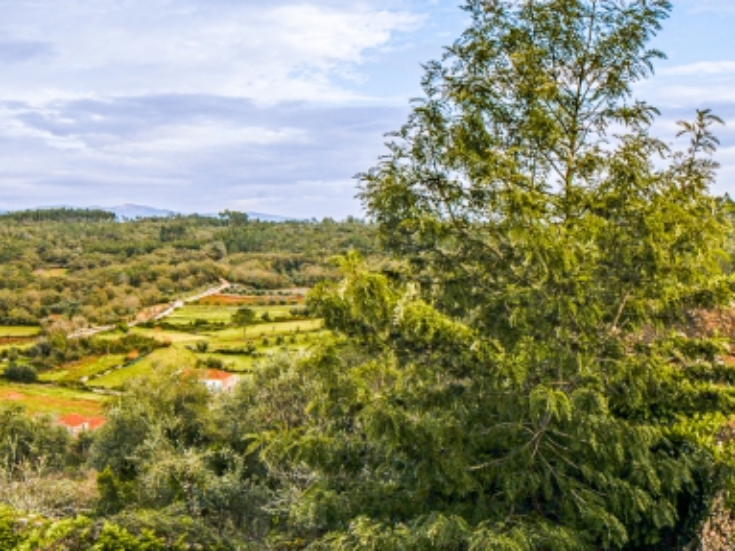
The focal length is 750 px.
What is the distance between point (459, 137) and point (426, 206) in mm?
939

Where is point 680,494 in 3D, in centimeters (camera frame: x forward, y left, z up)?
(1204, -452, -325)

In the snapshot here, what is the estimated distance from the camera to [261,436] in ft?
32.8

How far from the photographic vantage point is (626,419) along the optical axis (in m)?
10.7

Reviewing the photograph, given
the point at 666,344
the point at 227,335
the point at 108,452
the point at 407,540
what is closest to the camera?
the point at 407,540

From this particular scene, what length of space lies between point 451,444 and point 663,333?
340 centimetres

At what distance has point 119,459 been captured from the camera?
28.8 meters

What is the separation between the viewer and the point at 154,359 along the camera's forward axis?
4922 centimetres

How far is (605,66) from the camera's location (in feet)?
34.9

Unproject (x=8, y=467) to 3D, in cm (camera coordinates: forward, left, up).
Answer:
(2899, 1486, -802)

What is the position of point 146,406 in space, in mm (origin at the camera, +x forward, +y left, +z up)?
(30153, 9223, -5486)

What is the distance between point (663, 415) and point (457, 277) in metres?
3.74

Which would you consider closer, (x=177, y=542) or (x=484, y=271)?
(x=484, y=271)

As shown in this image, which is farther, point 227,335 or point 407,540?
point 227,335

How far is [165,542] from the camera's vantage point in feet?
38.4

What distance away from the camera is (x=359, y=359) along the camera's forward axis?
9.84m

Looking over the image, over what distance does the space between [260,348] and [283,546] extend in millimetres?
37479

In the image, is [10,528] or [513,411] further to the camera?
[10,528]

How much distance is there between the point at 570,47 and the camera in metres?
10.6

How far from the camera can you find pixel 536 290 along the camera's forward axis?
919 centimetres

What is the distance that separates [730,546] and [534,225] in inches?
289

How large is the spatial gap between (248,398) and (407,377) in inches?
861

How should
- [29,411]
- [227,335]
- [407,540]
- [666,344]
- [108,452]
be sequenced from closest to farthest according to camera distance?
[407,540]
[666,344]
[108,452]
[29,411]
[227,335]
